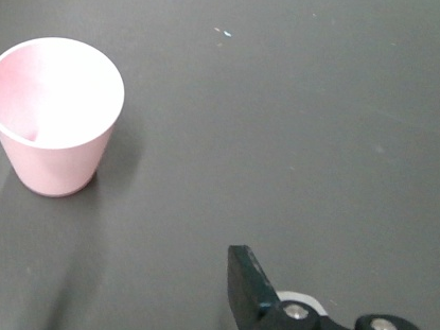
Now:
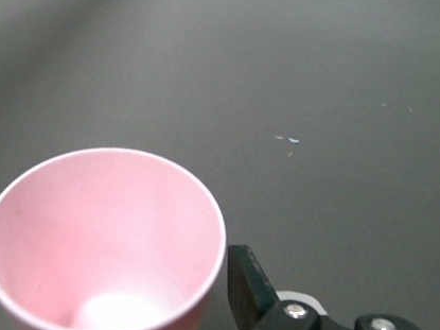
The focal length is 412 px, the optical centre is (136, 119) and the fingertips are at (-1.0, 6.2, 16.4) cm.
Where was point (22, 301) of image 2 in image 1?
[5, 123]
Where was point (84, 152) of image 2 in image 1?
[53, 35]
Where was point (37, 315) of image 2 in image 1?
[16, 132]
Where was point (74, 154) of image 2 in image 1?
[47, 36]
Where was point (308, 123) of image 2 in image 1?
[245, 21]
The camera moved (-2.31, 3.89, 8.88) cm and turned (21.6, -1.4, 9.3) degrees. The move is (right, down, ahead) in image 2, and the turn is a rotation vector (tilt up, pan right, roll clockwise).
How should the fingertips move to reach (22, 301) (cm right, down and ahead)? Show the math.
Match in image 1: (5, 123)
Lens distortion: small
With the camera's turn undone = (5, 123) rotated by (-21.6, 1.4, -9.3) degrees = (21, 309)
Parallax in y = 309 - 301 = 8 px, too small to triangulate
Estimated depth ≈ 14.6 cm
Right of the camera = (x - centre x) · depth / focal length = (22 - 136) · 14.6 / 412 = -4.0 cm
Down from the camera = (y - centre y) · depth / focal length = (301 - 119) · 14.6 / 412 = 6.4 cm
Offset = (right, down, depth) - fingertips = (-4.0, 6.4, 14.6) - (-1.0, 6.2, 16.4) = (-3.0, 0.2, -1.8) cm
Between the fingers? maybe
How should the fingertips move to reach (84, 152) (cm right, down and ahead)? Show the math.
Match in image 1: (53, 35)
Lens distortion: small
With the camera's turn undone = (53, 35) rotated by (-21.6, 1.4, -9.3) degrees = (64, 205)
Parallax in y = 205 - 152 = 53 px
Pixels from centre = 205 - 119 = 86 px
Depth = (focal length · move down - pixels from centre · move ahead) / parallax = (412 · 3.89 - 86 · 8.88) / 53 = (1602.68 - 763.68) / 53 = 839 / 53 = 15.8 cm
Right of the camera = (x - centre x) · depth / focal length = (84 - 136) · 15.8 / 412 = -2.0 cm
Down from the camera = (y - centre y) · depth / focal length = (152 - 119) · 15.8 / 412 = 1.3 cm
Offset = (right, down, depth) - fingertips = (-2.0, 1.3, 15.8) - (-1.0, 6.2, 16.4) = (-1.0, -4.9, -0.6) cm
Between the fingers? no
